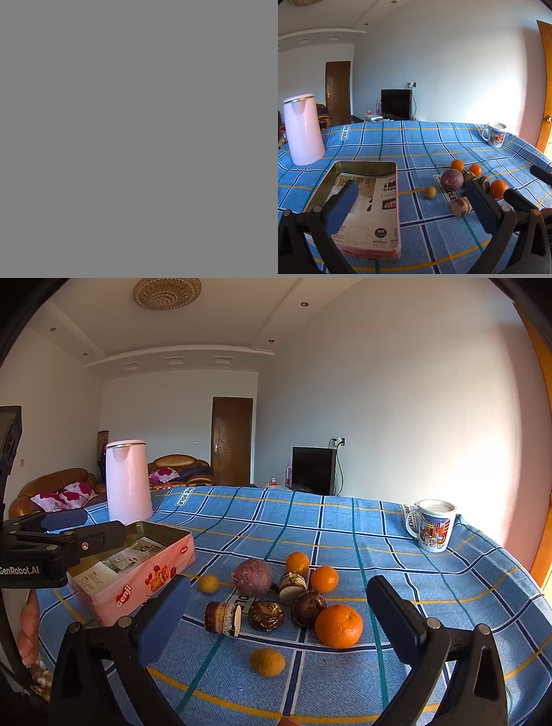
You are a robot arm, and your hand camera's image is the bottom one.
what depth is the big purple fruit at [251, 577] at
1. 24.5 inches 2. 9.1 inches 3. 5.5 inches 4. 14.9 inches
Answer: 2. 9.1 inches
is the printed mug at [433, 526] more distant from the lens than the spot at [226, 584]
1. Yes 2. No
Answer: 1. Yes
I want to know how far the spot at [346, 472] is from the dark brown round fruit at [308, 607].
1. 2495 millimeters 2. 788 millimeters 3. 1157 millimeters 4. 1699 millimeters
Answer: 4. 1699 millimeters
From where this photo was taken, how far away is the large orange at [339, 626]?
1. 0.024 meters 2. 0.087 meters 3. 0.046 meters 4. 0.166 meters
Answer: 4. 0.166 meters
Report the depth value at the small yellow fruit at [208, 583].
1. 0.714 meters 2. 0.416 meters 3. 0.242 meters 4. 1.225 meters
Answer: 3. 0.242 meters
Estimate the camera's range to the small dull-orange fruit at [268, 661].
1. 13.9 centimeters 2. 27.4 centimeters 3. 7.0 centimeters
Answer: 1. 13.9 centimeters
